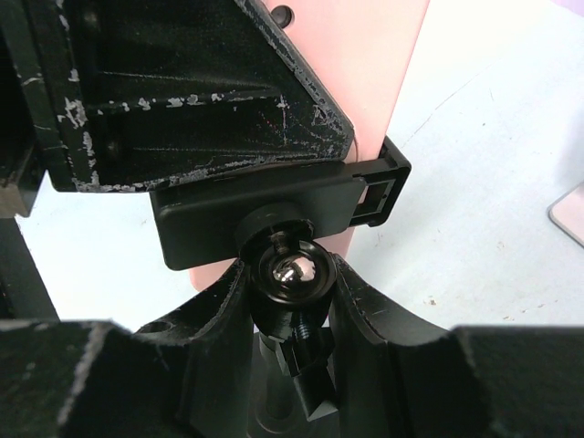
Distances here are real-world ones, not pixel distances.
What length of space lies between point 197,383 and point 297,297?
5.5 centimetres

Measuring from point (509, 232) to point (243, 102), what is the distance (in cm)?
30.6

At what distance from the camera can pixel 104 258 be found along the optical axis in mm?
315

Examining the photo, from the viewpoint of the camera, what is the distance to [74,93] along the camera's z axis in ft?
0.240

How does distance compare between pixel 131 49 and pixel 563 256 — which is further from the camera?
pixel 563 256

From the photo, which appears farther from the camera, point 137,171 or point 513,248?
point 513,248

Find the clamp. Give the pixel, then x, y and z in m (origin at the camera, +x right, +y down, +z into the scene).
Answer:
(274,208), at (-0.007, -0.004, 0.121)

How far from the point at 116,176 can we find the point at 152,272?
23.6 cm

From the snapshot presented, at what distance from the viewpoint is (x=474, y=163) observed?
0.357 m

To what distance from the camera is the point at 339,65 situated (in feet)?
0.358

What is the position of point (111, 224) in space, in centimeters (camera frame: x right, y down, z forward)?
(-17.2, 0.3, 33.1)

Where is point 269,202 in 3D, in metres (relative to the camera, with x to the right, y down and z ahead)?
(-0.009, -0.007, 0.121)

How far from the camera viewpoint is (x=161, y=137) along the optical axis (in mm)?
97

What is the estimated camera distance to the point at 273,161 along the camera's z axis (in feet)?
0.380

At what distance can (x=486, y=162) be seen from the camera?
14.08 inches

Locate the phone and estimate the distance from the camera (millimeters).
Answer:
[365, 55], 109 millimeters

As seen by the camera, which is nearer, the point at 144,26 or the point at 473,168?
the point at 144,26

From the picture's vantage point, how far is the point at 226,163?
10.7cm
